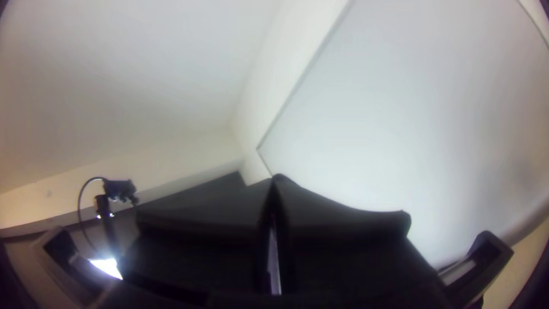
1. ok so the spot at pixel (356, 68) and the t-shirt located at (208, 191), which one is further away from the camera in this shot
the t-shirt located at (208, 191)
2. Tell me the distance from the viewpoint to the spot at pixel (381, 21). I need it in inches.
23.8 inches
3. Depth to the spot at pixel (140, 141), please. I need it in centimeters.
130.0 centimeters
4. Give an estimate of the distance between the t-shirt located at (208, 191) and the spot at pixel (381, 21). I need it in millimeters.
1928 millimeters
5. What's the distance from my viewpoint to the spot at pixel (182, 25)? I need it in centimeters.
78.8 centimeters
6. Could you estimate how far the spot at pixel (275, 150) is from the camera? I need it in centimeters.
140.3 centimeters
